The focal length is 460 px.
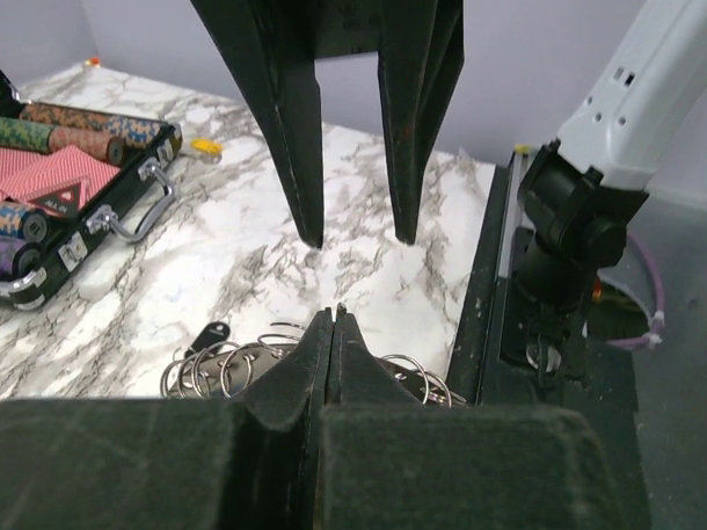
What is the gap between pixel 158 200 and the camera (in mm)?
506

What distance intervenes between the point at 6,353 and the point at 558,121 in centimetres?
68.1

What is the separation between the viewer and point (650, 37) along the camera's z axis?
0.936 feet

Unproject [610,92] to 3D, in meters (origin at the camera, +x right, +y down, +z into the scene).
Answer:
(0.180, -0.121, 0.316)

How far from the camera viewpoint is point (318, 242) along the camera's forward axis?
16.4 centimetres

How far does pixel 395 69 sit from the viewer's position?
125 mm

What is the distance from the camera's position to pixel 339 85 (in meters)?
0.694

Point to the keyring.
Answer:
[227,364]

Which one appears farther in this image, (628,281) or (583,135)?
(628,281)

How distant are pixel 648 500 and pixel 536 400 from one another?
0.095 metres

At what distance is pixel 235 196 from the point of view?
1.730ft

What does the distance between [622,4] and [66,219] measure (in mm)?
651

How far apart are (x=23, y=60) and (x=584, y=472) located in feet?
2.959

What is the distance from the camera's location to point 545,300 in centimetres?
42.1

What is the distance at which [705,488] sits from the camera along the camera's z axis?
32.0 centimetres

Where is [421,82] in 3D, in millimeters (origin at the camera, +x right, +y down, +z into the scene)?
(19, -51, 128)

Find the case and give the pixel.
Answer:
(63,256)

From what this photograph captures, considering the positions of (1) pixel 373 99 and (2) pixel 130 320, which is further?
(1) pixel 373 99

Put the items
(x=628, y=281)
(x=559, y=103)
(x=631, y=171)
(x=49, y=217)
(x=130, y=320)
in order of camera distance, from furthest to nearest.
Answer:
(x=559, y=103) → (x=628, y=281) → (x=49, y=217) → (x=130, y=320) → (x=631, y=171)
